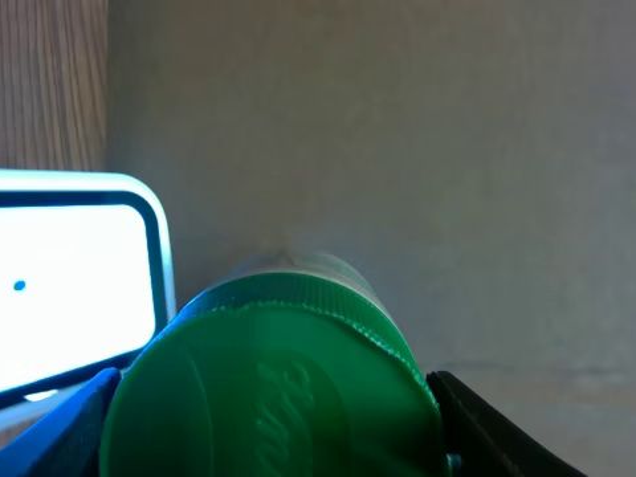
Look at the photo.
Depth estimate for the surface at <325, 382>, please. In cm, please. 7.3 cm
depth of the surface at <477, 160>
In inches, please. 8.9 in
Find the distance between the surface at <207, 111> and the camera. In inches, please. 11.3 in
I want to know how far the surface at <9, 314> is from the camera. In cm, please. 13.9 cm
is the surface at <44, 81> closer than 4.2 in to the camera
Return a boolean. false
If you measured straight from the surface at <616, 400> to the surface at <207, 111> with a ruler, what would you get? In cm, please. 27.2 cm
